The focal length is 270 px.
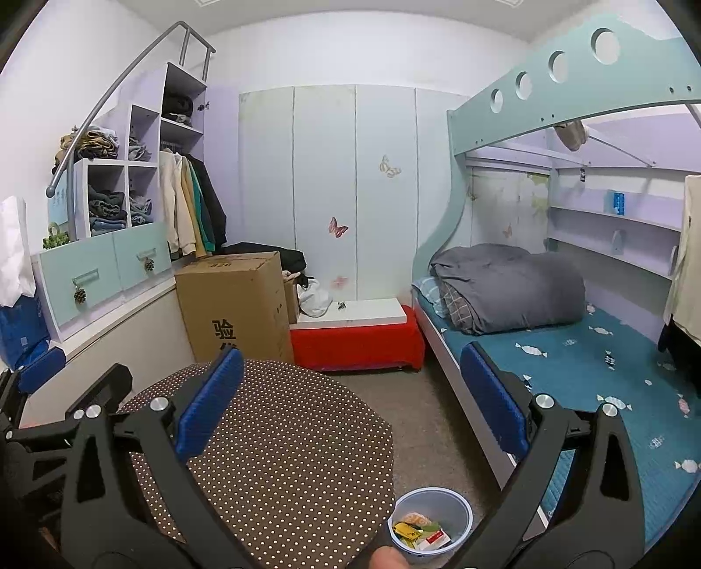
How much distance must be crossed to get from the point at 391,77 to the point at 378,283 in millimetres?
1445

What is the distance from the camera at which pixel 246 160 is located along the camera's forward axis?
1578 mm

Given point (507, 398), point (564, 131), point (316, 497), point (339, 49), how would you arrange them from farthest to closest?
point (339, 49) > point (564, 131) > point (316, 497) > point (507, 398)

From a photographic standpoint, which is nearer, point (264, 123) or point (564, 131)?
point (564, 131)

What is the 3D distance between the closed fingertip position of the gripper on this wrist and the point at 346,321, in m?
1.451

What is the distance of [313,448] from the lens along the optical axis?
36.8 cm

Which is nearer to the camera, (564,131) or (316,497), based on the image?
(316,497)

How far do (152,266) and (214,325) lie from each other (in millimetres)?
408

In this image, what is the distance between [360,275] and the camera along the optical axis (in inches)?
71.37

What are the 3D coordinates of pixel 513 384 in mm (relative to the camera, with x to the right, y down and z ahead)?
(56, 40, 75)

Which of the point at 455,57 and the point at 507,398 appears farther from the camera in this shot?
the point at 455,57

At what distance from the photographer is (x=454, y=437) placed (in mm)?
1057

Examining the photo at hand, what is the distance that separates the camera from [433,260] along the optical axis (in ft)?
5.684

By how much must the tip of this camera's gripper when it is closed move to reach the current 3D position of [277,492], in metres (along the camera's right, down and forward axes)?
(-0.108, 0.280, 0.146)

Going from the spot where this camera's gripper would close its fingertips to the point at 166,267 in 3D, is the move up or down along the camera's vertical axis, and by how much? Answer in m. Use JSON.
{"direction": "up", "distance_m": 0.047}

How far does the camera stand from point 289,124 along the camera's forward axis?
5.055ft

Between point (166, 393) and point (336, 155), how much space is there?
1.563m

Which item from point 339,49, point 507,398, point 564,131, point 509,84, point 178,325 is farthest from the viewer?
point 339,49

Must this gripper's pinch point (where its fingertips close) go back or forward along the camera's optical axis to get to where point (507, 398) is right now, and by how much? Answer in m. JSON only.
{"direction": "back", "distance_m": 0.059}

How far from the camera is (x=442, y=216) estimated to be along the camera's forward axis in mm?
1717

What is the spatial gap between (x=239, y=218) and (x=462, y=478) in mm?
1884

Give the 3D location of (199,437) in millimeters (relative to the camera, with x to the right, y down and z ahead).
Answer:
(-49, 54, 64)

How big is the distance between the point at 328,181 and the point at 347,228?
12.75 inches

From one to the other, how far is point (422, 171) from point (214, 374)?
1772 millimetres

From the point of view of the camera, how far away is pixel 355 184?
165.9 centimetres

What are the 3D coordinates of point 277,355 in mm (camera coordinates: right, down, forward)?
(-349, 398, 1176)

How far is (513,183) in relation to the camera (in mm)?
1649
